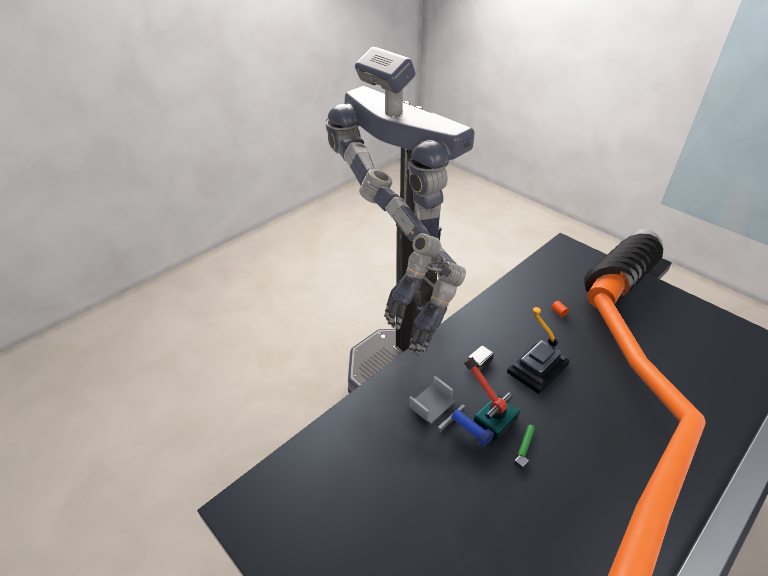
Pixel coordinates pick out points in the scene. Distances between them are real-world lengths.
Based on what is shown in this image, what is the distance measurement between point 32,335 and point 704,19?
13.970ft

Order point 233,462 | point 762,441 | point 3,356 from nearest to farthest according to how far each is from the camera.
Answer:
1. point 762,441
2. point 233,462
3. point 3,356

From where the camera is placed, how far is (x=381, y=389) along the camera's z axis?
1.877 metres

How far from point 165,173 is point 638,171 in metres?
3.083

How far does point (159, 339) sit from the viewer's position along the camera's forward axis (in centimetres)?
313.6

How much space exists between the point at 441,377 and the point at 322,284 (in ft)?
5.694

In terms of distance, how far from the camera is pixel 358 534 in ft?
4.903

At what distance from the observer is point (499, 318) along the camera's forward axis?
7.021 feet

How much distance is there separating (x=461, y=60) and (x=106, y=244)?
9.550 feet

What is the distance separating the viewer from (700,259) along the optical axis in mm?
3472

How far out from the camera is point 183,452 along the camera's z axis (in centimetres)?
256.7

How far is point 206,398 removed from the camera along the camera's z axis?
110.56 inches

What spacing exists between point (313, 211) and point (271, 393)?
1.780 m

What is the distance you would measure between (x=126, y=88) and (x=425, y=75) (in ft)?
8.091

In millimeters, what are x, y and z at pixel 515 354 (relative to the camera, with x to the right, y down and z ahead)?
(503, 254, 1994)

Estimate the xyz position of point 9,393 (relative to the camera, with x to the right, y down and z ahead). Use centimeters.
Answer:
(-204.5, 57.6, 284.7)

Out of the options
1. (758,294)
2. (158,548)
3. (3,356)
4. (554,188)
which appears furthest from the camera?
(554,188)

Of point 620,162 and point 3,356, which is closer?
point 3,356

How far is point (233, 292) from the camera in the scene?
3.445 metres

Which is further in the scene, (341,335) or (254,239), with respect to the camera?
(254,239)

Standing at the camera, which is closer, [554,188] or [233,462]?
[233,462]

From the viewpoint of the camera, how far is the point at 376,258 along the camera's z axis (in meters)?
3.699

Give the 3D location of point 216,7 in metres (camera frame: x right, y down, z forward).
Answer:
(-0.966, -1.617, 3.006)
